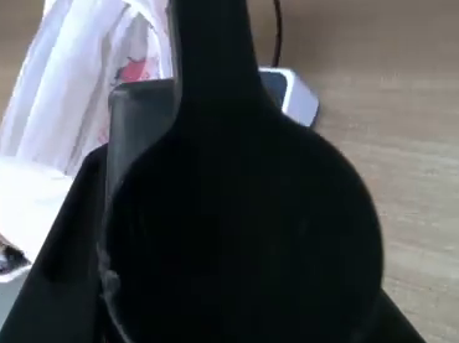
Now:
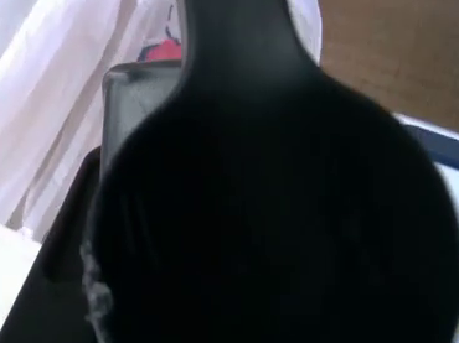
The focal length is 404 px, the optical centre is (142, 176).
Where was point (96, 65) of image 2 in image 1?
[94, 86]
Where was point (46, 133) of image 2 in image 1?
[73, 129]
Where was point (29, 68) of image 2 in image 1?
[55, 95]
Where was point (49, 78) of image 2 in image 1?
[67, 98]
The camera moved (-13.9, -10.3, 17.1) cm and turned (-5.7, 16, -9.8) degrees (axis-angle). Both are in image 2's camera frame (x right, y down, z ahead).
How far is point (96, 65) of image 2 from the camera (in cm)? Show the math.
Match in image 1: (94, 86)
Lens distortion: small
Corrected for the turn = (94, 86) rotated by (5.7, -16, 9.8) degrees = (-8, 16)
Parallax in x = -8 - 96 = -104 px
Pixels from centre = -8 - 142 = -150 px
Depth = (focal length × move right - pixels from centre × move ahead) / parallax = (404 × (-13.9) - (-150) × 17.1) / (-104) = (-5615.6 - (-2565)) / (-104) = -3050.6 / (-104) = 29.3 cm
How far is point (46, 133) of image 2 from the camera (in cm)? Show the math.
Match in image 1: (73, 129)
Lens distortion: small
Corrected for the turn = (73, 129) rotated by (5.7, -16, 9.8) degrees = (-40, 59)
Parallax in x = -40 - 46 = -86 px
Pixels from centre = -40 - 142 = -182 px
Depth = (focal length × move right - pixels from centre × move ahead) / parallax = (404 × (-13.9) - (-182) × 17.1) / (-86) = (-5615.6 - (-3112.2)) / (-86) = -2503.4 / (-86) = 29.1 cm
